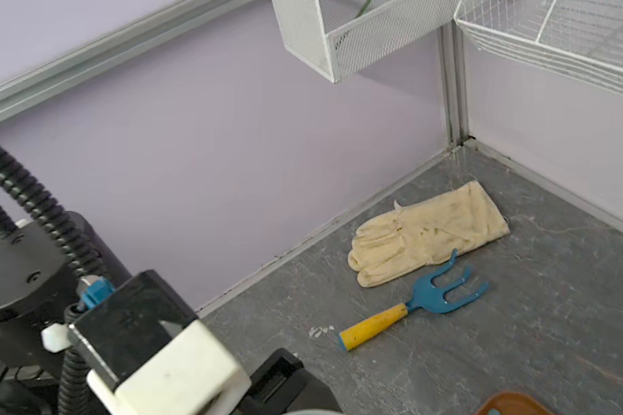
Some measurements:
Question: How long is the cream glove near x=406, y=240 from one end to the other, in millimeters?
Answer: 246 millimeters or so.

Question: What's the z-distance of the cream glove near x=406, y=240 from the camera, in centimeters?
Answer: The cream glove near x=406, y=240 sits about 73.6 centimeters away.

